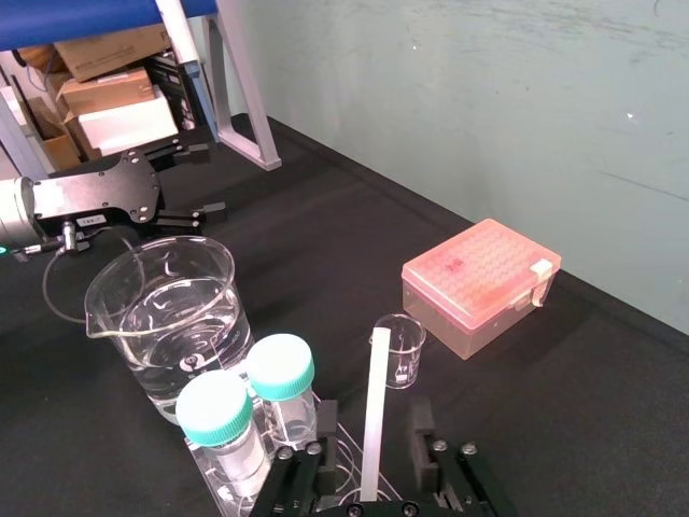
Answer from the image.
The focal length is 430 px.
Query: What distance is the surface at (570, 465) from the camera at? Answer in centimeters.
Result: 28.6cm
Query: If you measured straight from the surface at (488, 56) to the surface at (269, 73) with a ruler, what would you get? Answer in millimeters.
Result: 777mm
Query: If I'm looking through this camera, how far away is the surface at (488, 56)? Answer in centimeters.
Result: 69.2cm
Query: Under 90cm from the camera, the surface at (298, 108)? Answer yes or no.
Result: No
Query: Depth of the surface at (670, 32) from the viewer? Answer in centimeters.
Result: 49.9cm
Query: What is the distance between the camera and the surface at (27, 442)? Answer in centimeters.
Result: 32.0cm
